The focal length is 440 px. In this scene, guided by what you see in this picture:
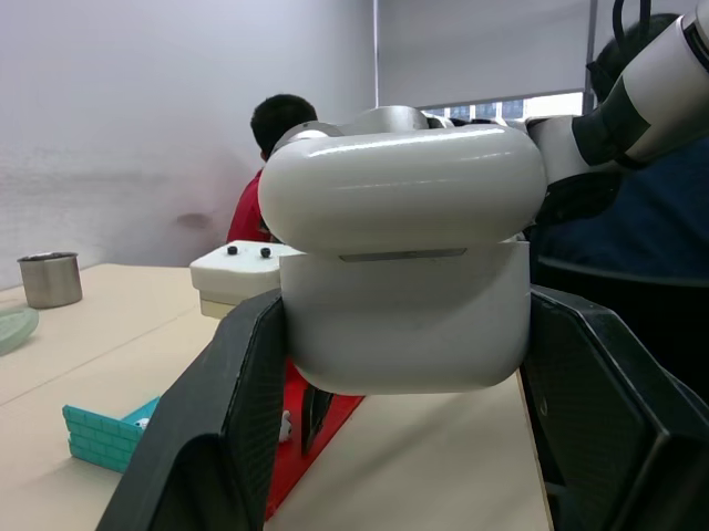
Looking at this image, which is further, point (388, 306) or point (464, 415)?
point (464, 415)

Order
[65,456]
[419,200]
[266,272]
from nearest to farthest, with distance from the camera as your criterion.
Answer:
[419,200] < [266,272] < [65,456]

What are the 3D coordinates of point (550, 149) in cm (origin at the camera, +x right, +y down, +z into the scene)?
(14.1, -8.4, 30.7)

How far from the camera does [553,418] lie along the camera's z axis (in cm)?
7.8

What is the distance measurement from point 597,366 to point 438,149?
0.140 feet

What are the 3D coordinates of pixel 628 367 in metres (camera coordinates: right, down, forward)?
(0.040, 0.015, 0.062)

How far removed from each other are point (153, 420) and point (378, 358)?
4.3 centimetres

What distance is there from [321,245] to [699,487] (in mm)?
66

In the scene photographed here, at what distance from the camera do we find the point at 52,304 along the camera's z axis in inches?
26.45

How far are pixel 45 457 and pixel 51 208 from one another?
737mm

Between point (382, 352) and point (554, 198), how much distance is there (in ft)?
0.923

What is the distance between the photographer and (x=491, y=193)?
0.072 metres

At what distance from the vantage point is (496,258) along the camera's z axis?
0.082 metres

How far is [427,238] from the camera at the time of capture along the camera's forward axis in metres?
0.077

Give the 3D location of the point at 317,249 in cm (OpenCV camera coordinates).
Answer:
(-0.7, -0.3, 8.2)

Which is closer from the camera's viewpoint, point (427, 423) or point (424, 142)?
point (424, 142)

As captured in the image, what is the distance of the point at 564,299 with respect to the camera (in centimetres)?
8.3

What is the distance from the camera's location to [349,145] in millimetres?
77

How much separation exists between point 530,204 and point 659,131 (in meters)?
0.254

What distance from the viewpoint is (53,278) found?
667mm

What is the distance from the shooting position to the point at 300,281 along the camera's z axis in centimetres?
8.7

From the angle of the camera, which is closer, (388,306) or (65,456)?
(388,306)

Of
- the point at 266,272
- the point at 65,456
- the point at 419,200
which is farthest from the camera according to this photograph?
the point at 65,456
